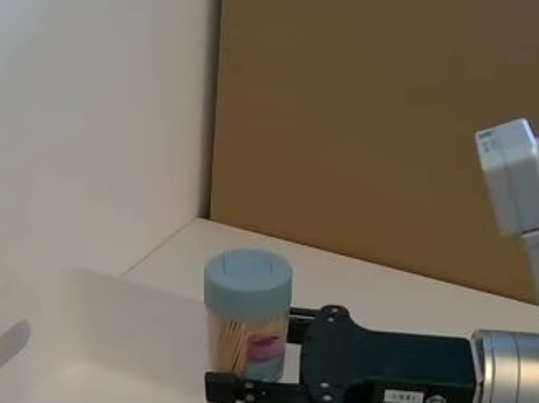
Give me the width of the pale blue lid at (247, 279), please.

4.7 centimeters

